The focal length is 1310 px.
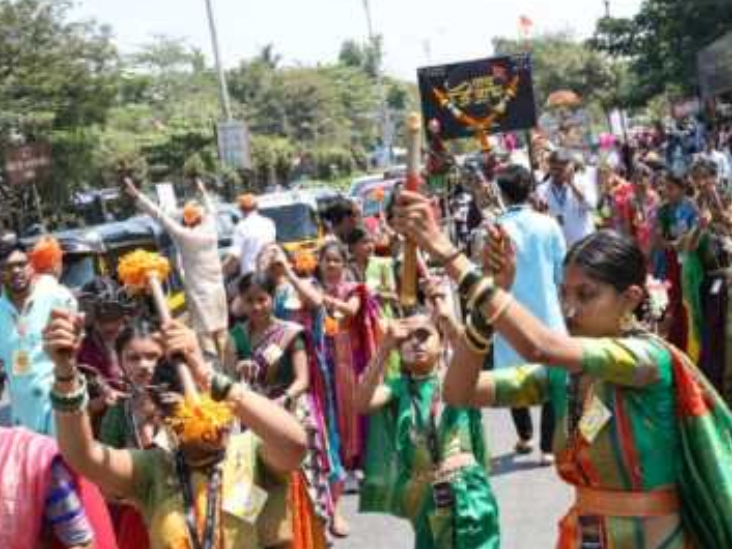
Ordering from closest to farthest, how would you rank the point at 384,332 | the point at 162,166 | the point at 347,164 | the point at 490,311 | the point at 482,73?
the point at 490,311, the point at 384,332, the point at 482,73, the point at 162,166, the point at 347,164

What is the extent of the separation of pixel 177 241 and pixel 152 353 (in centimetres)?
297

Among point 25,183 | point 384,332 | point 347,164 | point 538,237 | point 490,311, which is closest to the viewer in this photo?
point 490,311

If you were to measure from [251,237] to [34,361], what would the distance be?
6.04 metres

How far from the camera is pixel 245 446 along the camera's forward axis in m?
3.33

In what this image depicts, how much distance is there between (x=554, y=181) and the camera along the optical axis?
13.5 metres

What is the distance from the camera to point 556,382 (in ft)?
11.2

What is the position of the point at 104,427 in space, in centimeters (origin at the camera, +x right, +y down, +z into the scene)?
(-101, 60, 512)

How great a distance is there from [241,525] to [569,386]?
2.97 ft

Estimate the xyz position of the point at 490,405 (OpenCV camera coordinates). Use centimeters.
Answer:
(34, 35, 350)

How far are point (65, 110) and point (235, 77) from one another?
4219 centimetres

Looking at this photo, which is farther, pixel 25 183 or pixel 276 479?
pixel 25 183

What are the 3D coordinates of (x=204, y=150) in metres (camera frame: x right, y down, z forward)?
(-6.37, -4.89, 52.78)

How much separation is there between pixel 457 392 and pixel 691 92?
3811cm

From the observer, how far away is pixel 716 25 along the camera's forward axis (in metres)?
35.4

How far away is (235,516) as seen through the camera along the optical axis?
3.24 meters

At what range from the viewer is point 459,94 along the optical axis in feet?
79.8

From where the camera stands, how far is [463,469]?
4701 millimetres

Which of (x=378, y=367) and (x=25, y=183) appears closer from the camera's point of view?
(x=378, y=367)

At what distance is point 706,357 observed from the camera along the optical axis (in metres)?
7.91

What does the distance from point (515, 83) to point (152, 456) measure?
70.8 feet

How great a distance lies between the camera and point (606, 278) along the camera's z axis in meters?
3.23
